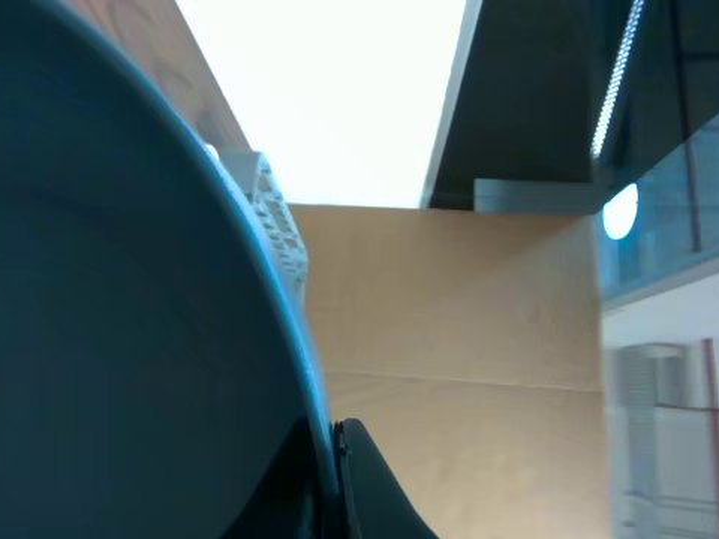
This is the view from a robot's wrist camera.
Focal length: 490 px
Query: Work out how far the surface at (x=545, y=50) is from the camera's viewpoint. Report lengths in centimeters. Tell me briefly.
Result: Approximately 95.2 centimetres.
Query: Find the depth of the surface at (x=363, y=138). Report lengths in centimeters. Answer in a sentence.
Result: Its depth is about 93.7 centimetres.
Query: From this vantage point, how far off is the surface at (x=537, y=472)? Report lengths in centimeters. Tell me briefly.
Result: Maybe 110.2 centimetres.
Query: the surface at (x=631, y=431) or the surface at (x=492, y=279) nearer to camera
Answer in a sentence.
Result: Pretty sure it's the surface at (x=492, y=279).
